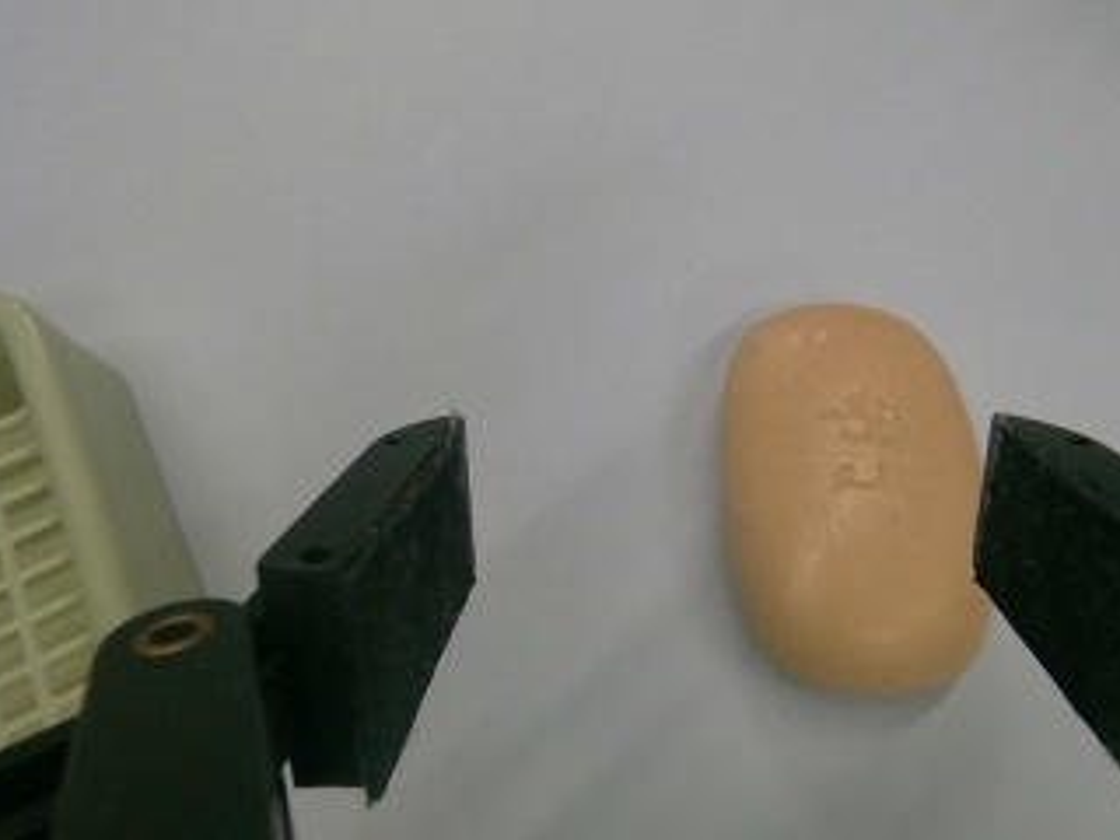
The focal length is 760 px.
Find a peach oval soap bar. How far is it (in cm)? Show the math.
Position in the image: (852, 453)
Edges: (841, 307), (867, 691)
Apparent span = sqrt((867 - 841)^2 + (691 - 307)^2) = 385 px
Physical span: about 8.6 cm
Distance from the camera = focal length * physical span / apparent span = 760 * 8.6 / 385 = 17.0 cm
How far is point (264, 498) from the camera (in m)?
0.18
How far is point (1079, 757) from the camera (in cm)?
15.7
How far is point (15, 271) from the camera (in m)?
0.21
